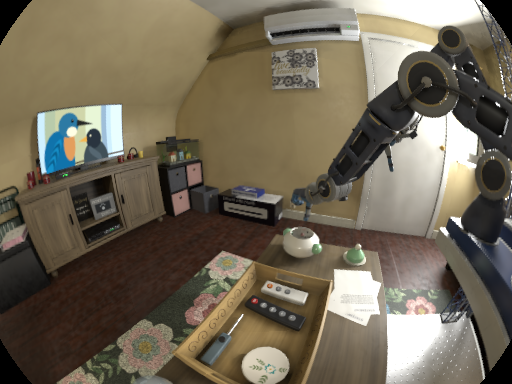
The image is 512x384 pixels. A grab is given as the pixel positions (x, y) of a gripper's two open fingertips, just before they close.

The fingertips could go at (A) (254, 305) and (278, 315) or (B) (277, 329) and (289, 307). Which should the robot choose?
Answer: B

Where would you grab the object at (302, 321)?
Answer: [[268, 323], [272, 302]]

